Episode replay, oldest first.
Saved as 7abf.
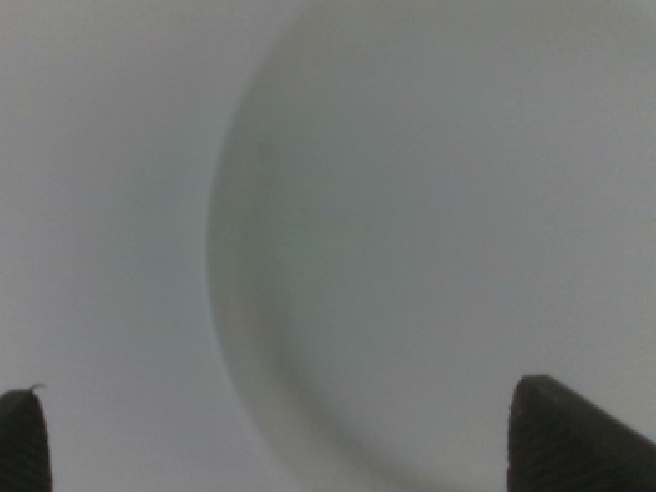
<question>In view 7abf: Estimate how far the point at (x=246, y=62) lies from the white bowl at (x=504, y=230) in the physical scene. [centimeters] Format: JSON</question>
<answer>{"result_cm": 9.3}</answer>
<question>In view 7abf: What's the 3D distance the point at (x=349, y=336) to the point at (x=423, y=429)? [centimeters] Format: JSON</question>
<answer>{"result_cm": 3.6}</answer>
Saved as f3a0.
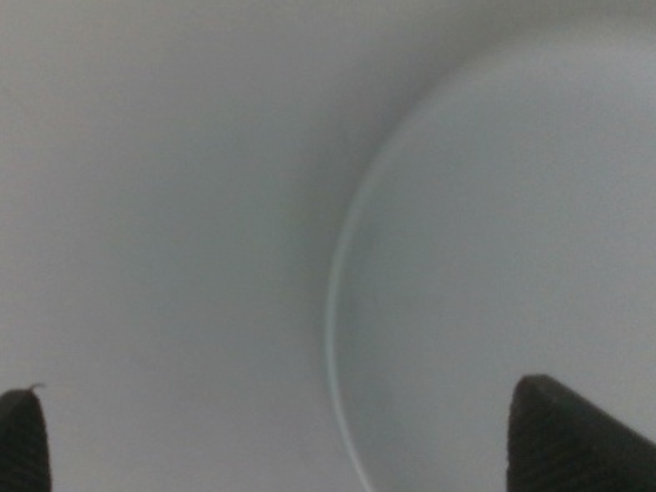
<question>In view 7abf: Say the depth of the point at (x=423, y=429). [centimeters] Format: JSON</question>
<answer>{"result_cm": 23.3}</answer>
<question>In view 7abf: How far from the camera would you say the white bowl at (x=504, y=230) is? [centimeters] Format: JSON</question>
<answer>{"result_cm": 23.5}</answer>
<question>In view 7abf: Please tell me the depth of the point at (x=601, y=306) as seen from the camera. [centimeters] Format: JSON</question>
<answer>{"result_cm": 24.0}</answer>
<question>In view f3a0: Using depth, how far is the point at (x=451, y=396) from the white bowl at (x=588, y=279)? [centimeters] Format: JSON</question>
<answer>{"result_cm": 6.2}</answer>
